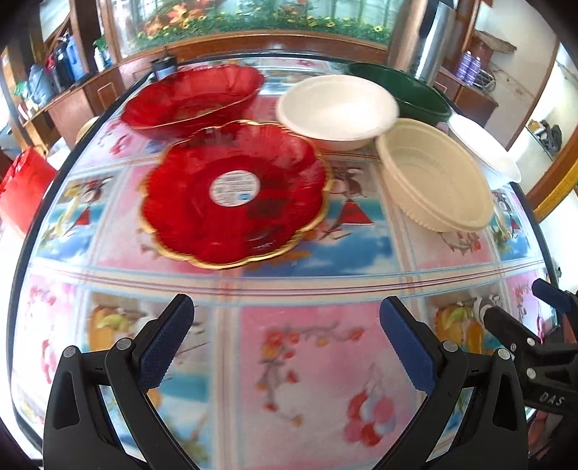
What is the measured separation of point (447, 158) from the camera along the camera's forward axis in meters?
0.21

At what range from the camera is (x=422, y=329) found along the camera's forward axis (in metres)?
0.08

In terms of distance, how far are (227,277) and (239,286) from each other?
0.01 metres

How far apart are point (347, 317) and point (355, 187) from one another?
0.400ft

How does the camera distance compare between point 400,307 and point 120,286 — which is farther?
point 120,286

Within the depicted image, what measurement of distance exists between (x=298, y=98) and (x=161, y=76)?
33.8cm

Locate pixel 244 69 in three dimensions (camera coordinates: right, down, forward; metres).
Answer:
(-0.065, -0.247, 0.264)

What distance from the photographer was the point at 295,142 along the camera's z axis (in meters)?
0.20

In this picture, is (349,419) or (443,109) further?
(443,109)

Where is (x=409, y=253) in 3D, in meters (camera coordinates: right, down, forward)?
(0.104, 0.016, 0.174)

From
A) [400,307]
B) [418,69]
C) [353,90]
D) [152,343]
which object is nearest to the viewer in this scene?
[152,343]

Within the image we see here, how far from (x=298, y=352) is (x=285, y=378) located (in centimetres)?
2.0

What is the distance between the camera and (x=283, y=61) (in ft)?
1.29

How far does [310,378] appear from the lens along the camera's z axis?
4.85 inches

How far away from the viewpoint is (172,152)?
0.19 meters

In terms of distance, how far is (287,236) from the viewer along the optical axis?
0.496 ft

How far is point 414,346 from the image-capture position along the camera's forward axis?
7.1cm

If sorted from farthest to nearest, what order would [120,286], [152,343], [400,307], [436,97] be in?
[436,97] > [120,286] > [400,307] > [152,343]

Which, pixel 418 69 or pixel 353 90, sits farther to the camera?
pixel 418 69

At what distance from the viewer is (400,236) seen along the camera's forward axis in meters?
0.18

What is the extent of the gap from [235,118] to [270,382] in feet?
0.82

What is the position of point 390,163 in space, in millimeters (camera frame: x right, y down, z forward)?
(81, -57, 161)

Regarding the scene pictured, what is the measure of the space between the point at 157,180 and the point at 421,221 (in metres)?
0.23
